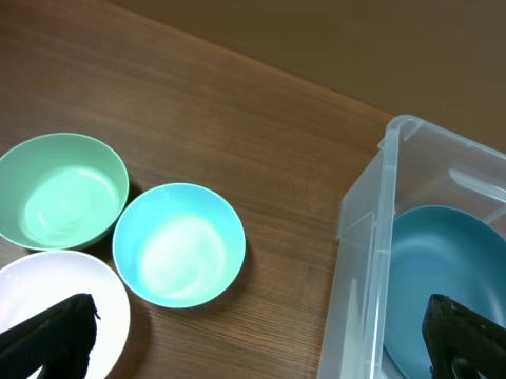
From the end effector fingertips to the green bowl near (56, 190) it is 34cm.
Measured against the claw, the light blue bowl near (179, 244) lies left.
The off-center distance of the white bowl near (42, 282) from the gripper centerline is 19cm left.
Seen from the camera, the light blue bowl near (179, 244) lies at a depth of 36cm.
